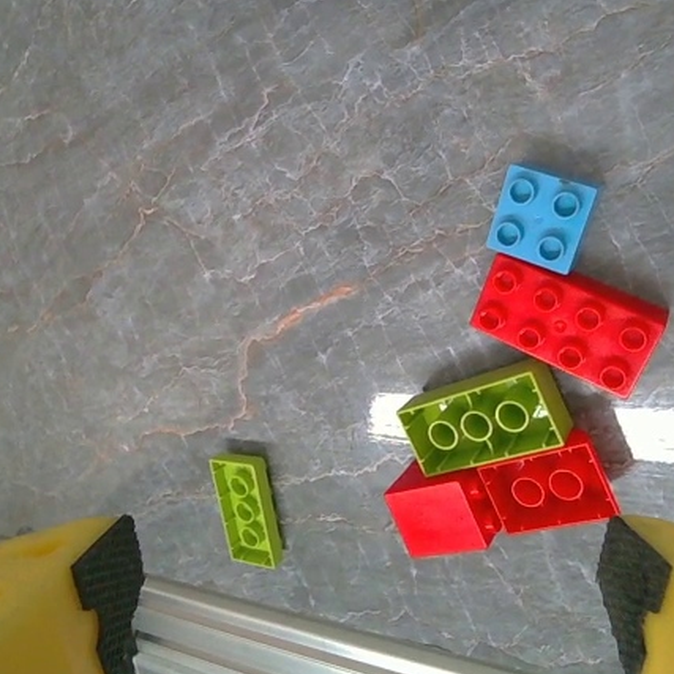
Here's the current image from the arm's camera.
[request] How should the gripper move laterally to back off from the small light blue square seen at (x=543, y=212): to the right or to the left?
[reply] left
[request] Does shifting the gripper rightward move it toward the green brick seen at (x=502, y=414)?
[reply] yes
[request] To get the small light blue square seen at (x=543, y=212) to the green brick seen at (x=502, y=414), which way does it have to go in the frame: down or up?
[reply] down
